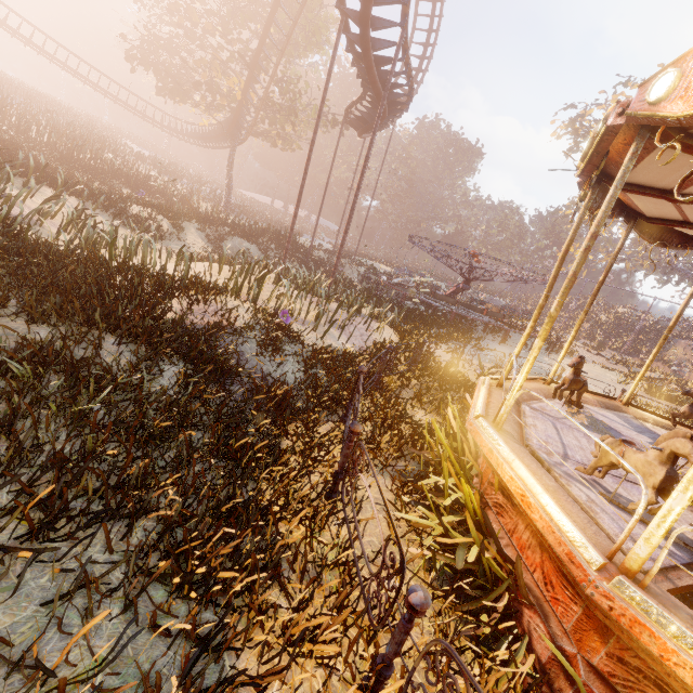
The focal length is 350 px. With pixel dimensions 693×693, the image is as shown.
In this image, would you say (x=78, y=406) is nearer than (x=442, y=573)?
Yes

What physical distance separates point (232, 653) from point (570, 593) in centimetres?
277

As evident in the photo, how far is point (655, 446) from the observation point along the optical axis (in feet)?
10.3

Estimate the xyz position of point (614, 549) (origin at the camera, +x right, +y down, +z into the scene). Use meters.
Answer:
(1.98, 1.50, 2.55)

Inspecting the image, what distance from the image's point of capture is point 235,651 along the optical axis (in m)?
2.42

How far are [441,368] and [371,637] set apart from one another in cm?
795

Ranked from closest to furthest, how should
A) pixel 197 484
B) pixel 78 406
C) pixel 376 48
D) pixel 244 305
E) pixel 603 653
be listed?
pixel 603 653, pixel 78 406, pixel 197 484, pixel 244 305, pixel 376 48

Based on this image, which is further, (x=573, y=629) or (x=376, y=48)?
(x=376, y=48)

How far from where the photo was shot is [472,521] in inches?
151

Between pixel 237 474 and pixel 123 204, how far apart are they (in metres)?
16.1

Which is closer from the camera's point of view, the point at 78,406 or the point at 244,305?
the point at 78,406

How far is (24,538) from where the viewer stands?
2.46 metres

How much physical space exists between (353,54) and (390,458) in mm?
14350

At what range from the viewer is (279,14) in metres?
25.2

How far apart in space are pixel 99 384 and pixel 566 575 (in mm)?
5076

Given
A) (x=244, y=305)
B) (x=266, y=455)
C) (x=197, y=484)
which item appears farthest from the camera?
(x=244, y=305)

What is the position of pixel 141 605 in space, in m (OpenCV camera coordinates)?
(-1.44, 1.81, 2.42)

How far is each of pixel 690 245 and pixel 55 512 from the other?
33.2ft

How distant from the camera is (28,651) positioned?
172cm

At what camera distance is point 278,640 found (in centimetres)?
253

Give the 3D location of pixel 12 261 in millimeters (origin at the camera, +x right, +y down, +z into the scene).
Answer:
(-6266, -1595, 6500)

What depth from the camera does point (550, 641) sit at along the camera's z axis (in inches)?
119

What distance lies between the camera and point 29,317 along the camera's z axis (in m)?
5.48
